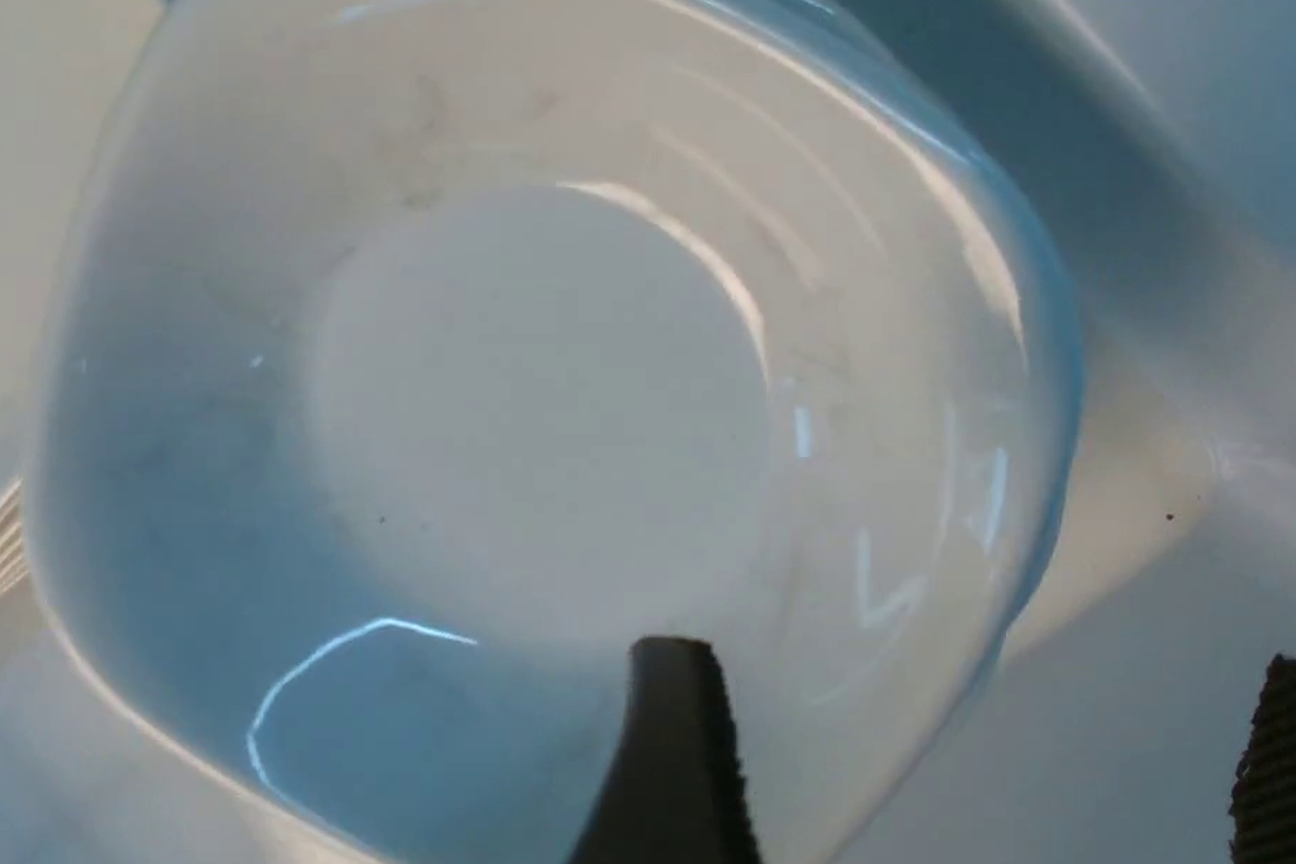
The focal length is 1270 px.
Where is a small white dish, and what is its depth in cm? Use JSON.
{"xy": [563, 346], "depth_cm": 18.5}
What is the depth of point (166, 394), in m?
0.185
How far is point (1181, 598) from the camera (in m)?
0.269
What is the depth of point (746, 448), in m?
0.178
